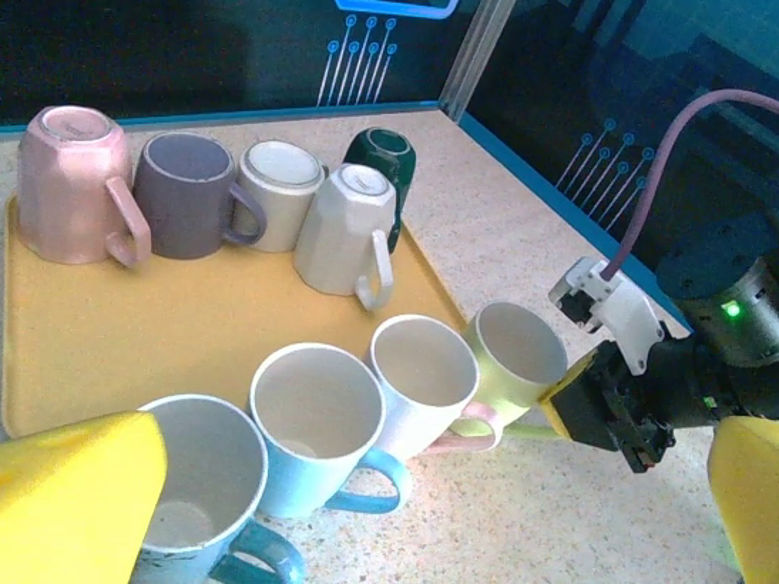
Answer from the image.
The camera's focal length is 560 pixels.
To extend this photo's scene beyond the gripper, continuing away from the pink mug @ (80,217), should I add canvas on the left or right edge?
right
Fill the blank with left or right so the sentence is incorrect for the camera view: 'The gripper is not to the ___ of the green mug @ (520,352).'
left
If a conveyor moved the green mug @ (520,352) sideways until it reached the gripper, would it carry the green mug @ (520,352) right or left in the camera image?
left
